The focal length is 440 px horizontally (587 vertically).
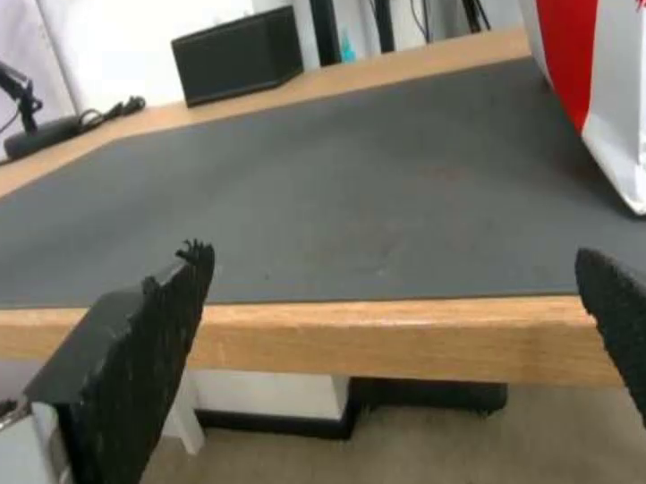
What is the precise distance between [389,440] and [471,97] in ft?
2.96

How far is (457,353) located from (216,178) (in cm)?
32.0

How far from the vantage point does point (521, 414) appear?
110.8 centimetres

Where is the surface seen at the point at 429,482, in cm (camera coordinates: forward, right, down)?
(104.7, 26.4, 44.6)

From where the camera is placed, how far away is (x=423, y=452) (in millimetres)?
1113

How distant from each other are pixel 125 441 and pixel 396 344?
0.477 feet

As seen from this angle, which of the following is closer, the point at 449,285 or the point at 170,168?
the point at 449,285

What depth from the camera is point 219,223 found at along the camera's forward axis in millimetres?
360

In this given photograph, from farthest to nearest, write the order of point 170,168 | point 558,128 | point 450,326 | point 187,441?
point 187,441, point 170,168, point 558,128, point 450,326

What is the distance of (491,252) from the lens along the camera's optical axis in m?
0.22

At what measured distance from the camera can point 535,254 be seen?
21.0cm

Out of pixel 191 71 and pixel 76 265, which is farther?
pixel 191 71

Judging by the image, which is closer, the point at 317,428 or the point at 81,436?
the point at 81,436

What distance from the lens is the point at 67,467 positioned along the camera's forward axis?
7.4 cm

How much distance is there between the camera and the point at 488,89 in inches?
17.66

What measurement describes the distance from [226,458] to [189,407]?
0.19 m

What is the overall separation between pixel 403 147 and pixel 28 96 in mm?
910

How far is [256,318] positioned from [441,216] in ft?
0.39

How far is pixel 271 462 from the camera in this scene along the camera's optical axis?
4.077ft

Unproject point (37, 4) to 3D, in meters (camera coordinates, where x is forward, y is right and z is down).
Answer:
(1.072, -0.649, -0.406)

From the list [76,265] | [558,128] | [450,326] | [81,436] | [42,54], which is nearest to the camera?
[81,436]

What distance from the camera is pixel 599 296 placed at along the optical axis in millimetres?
108

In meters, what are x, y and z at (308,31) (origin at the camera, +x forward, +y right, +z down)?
(1.100, -0.033, -0.388)
